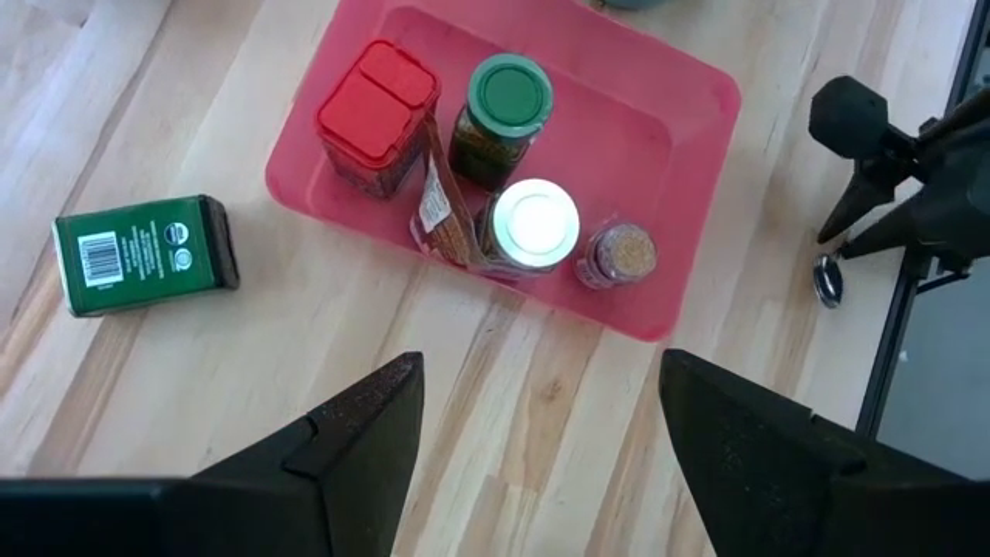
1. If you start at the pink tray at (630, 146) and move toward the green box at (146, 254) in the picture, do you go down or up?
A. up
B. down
B
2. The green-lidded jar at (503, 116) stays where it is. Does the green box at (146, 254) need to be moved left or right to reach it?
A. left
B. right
B
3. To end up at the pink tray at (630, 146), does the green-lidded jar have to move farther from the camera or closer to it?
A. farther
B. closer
A
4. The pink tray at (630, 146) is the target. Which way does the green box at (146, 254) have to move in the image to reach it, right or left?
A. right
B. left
A
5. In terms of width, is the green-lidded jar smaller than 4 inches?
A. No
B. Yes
B
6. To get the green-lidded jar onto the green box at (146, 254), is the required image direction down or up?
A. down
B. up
A
